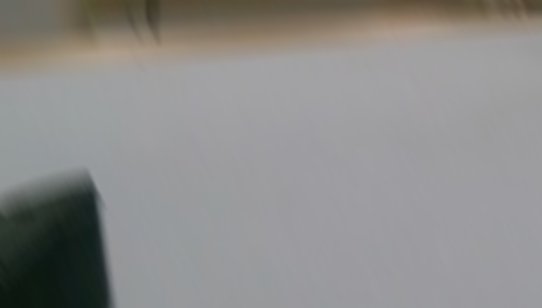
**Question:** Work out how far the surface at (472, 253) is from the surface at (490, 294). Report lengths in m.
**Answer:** 0.026

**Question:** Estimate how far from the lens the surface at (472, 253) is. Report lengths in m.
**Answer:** 0.256

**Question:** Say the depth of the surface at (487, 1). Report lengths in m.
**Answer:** 1.912

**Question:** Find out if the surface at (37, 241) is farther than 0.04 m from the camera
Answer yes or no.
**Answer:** Yes

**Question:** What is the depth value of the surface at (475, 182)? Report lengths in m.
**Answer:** 0.309

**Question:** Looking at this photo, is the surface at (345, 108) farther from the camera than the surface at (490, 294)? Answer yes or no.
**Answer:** Yes

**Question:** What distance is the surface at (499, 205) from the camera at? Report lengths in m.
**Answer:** 0.289

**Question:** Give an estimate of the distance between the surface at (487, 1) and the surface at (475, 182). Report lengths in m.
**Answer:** 1.763

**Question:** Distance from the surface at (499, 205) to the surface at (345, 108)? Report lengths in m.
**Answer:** 0.119

